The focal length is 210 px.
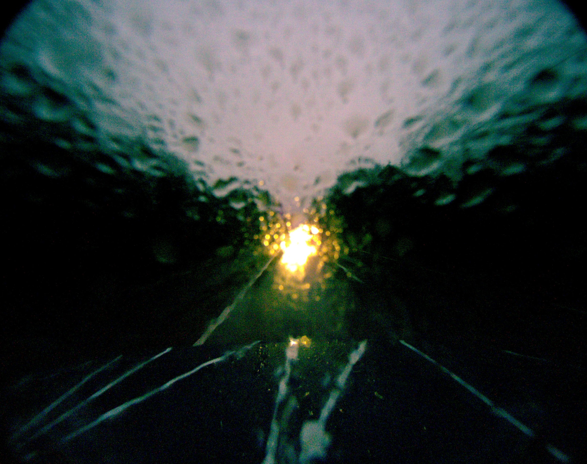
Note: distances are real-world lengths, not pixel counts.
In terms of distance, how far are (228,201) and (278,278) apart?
21882mm

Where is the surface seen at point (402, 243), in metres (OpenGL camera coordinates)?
(10.68, -1.16, -20.43)

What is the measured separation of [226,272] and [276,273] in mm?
2784

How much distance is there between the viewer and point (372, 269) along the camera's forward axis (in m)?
9.09

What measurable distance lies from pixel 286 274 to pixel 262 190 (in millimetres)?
48459

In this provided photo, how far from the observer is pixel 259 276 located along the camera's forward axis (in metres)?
8.05

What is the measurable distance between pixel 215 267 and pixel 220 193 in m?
20.8

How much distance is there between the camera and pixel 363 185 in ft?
140

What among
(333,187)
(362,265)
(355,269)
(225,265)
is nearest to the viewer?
(355,269)

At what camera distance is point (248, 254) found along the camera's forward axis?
18.2 m

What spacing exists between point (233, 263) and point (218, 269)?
7.51 ft

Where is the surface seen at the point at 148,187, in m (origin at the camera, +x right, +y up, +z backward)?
(-8.94, 2.74, -13.00)

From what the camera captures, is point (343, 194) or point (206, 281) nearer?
point (206, 281)

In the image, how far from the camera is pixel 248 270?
33.1ft

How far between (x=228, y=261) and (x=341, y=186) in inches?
1820

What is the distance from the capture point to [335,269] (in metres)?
9.09

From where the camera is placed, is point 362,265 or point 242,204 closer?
point 362,265

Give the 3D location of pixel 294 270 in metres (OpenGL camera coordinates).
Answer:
(0.04, -1.71, -9.33)

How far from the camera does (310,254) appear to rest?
15.5 meters

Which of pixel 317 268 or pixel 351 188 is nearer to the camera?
pixel 317 268

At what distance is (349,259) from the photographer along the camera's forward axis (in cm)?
1234

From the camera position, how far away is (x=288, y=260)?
12.4m

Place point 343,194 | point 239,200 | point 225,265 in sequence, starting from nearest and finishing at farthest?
point 225,265
point 239,200
point 343,194
